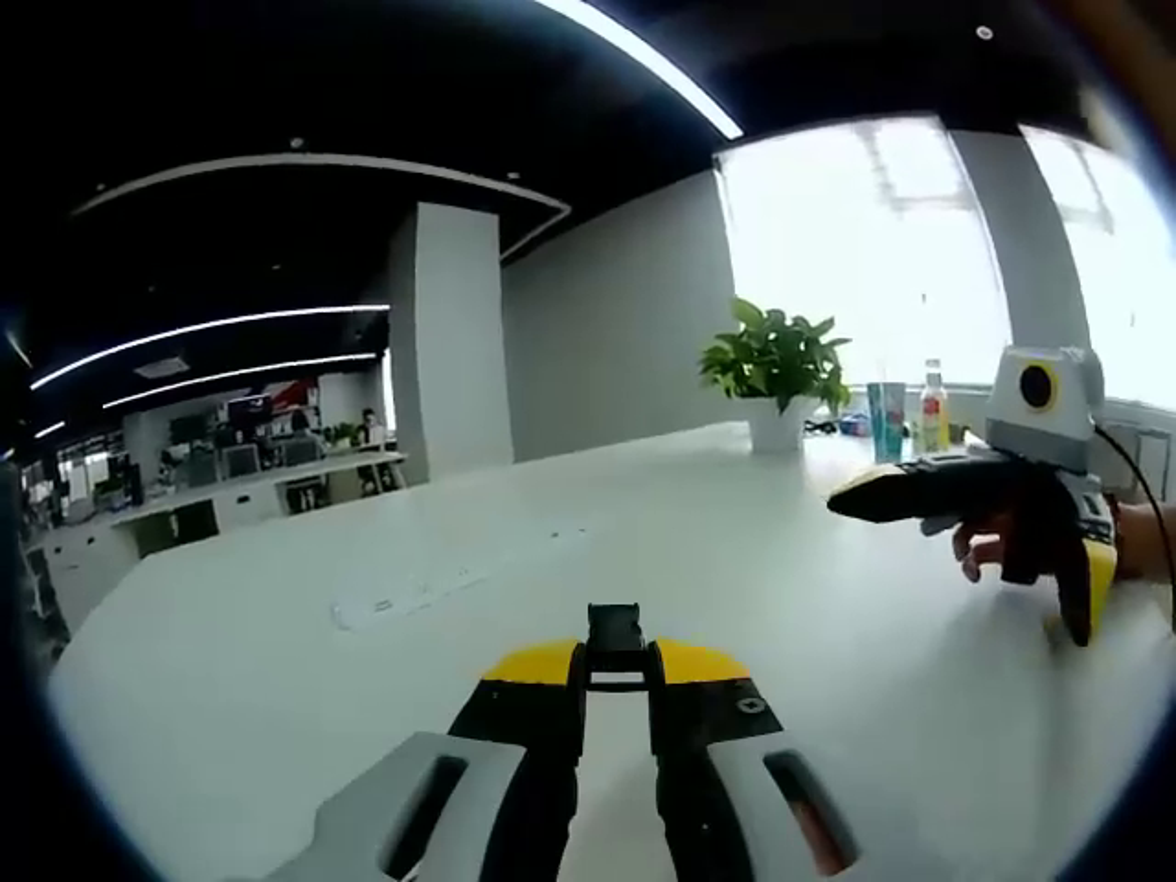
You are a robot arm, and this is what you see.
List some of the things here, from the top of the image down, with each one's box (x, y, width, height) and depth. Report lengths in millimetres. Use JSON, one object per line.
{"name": "potted green plant", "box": [700, 298, 149, 154], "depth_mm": 770}
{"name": "plastic drink bottle", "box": [917, 358, 33, 96], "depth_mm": 575}
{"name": "teal cup", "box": [867, 382, 39, 81], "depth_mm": 620}
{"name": "potted green plant", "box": [329, 421, 31, 26], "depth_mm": 3992}
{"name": "computer monitor", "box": [281, 437, 41, 30], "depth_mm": 2850}

